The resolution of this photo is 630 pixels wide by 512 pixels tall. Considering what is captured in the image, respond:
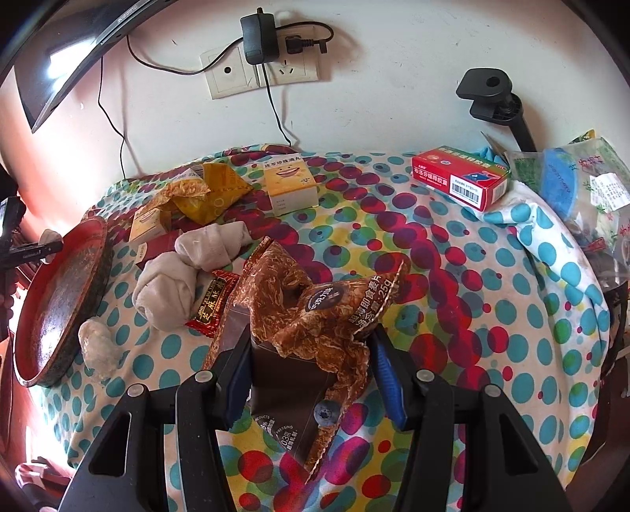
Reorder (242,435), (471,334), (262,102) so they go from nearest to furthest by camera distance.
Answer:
(242,435), (471,334), (262,102)

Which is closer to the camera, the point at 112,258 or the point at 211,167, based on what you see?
the point at 211,167

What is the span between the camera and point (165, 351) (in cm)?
17.9

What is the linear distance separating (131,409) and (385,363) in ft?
0.310

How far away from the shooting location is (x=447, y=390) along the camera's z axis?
6.5cm

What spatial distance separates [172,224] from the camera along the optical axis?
11.29 inches

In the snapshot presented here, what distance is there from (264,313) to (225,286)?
10.0cm

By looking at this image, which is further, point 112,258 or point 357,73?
point 112,258

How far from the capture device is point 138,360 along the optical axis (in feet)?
0.558

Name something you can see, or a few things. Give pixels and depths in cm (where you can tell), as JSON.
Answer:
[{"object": "polka-dot cloth", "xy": [473, 315], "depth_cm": 16.4}, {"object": "socket", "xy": [260, 67], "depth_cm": 24.3}, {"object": "crumpled clear wrapper", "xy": [97, 347]}, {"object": "yellow wrapper", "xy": [205, 189], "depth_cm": 21.0}, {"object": "brown snack packet", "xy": [315, 315], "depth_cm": 10.1}, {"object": "red medicine box", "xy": [459, 181], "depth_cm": 21.4}]

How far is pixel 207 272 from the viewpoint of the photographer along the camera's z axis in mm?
214

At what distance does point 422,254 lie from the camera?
19.9 cm

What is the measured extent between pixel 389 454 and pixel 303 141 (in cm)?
39.9

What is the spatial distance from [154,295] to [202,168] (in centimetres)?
15.0

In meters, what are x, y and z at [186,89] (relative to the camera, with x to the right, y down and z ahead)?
(-0.210, -0.292, 0.274)

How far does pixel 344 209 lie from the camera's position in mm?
256

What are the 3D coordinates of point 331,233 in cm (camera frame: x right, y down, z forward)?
(1.7, -3.3, 23.6)

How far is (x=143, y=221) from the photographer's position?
250 millimetres
